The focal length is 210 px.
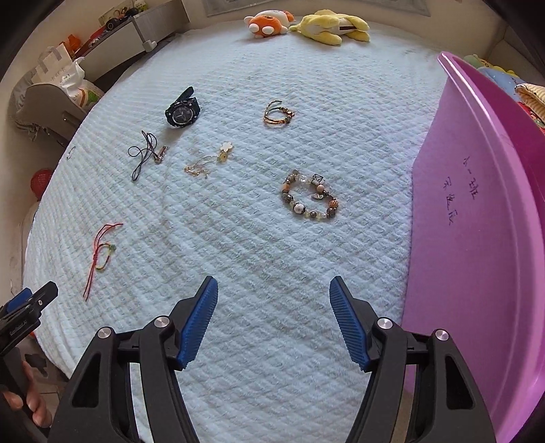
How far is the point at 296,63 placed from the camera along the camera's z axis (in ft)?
1.23

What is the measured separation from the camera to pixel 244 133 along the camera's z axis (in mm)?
300

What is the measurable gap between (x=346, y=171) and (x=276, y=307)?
0.19 m

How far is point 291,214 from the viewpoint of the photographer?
0.25 m

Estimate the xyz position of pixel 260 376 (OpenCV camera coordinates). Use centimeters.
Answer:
(-1.4, 15.4, 18.6)

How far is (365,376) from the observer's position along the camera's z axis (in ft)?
0.56

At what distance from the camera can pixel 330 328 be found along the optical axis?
0.640 ft

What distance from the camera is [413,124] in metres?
0.28

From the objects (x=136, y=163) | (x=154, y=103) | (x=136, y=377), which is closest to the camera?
(x=136, y=377)

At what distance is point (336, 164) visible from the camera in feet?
0.87

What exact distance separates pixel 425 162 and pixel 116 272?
442 mm

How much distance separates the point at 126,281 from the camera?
0.24 metres

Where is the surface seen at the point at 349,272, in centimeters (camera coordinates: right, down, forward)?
(8.3, 4.4, 21.5)

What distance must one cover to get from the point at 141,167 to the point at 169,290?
23.2 cm

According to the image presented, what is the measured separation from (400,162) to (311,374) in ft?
0.99

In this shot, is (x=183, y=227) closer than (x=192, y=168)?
Yes

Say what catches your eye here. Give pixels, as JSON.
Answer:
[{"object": "purple bin", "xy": [477, 211]}, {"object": "beaded bracelet", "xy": [310, 198]}]

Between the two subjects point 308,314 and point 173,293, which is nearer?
point 308,314
